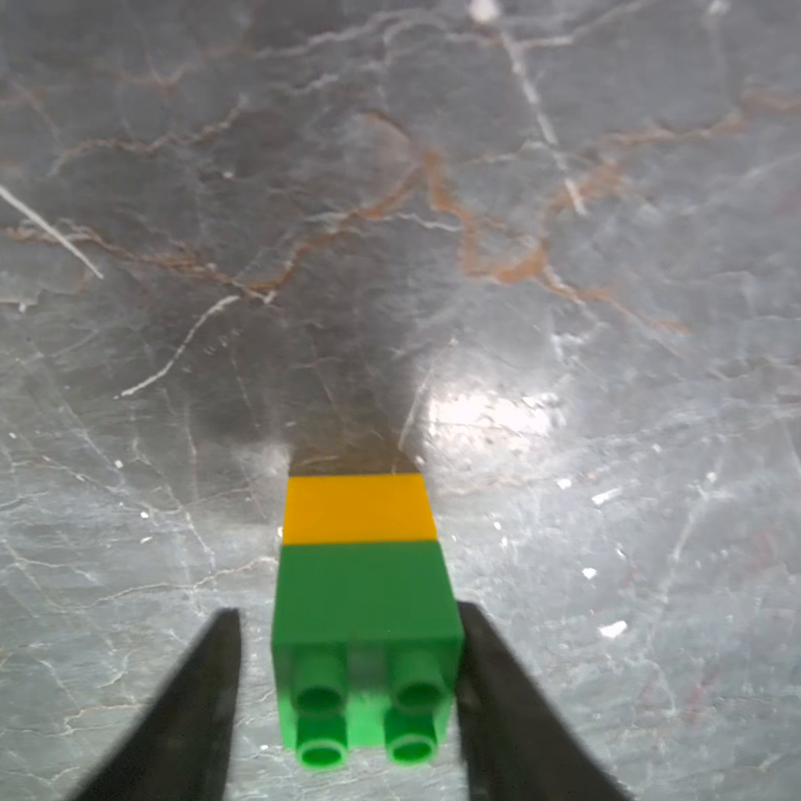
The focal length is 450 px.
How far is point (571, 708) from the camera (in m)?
0.15
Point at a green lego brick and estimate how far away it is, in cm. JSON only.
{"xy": [367, 627], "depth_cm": 7.6}
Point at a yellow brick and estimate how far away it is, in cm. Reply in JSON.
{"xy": [336, 507], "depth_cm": 9.8}
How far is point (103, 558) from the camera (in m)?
0.11
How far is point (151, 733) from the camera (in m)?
0.06
